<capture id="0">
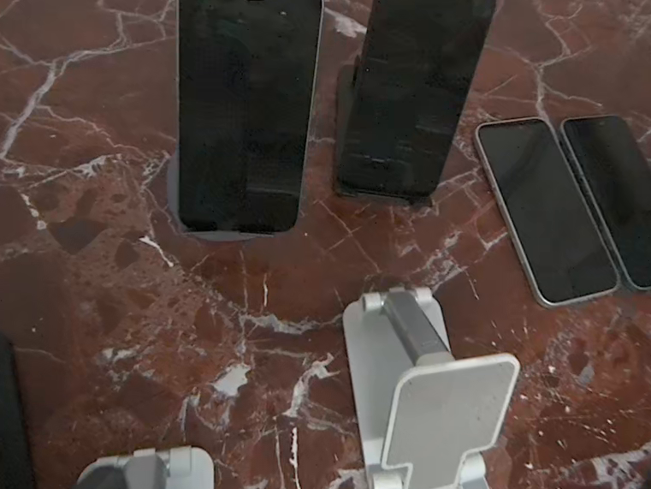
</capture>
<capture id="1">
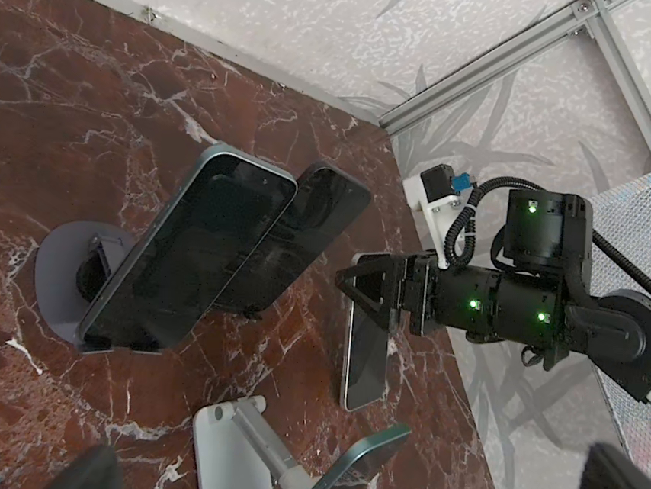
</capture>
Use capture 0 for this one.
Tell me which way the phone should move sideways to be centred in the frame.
left

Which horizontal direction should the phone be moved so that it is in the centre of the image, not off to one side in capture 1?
right

